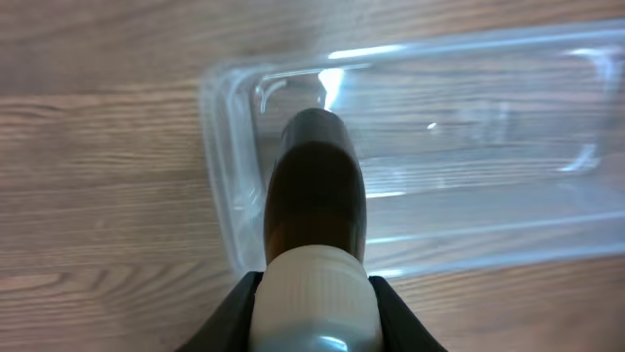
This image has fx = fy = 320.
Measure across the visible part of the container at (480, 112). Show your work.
True size ≈ 21.6 cm
Opposite edges: (410, 43), (433, 272)
Size in pixels = √((433 - 410)² + (272 - 43)²) = 230 px
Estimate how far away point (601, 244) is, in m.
0.32
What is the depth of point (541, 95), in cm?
26.5
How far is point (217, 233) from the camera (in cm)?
29.1
